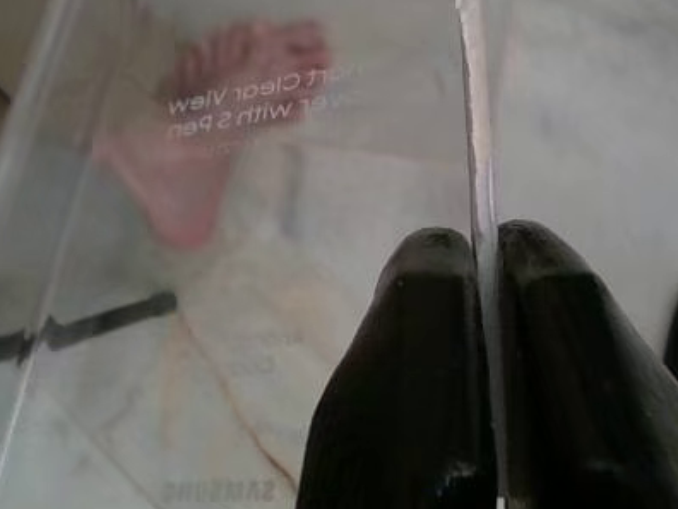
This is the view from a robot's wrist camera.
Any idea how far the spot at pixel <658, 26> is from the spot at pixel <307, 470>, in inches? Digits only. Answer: 25.2
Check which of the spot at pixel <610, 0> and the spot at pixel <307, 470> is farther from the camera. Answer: spot at pixel <610, 0>
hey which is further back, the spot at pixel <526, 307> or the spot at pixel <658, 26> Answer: spot at pixel <658, 26>
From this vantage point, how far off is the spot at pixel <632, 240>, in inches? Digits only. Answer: 23.8
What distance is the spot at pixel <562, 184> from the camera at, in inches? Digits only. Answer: 24.5
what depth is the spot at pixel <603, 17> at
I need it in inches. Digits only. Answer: 23.8
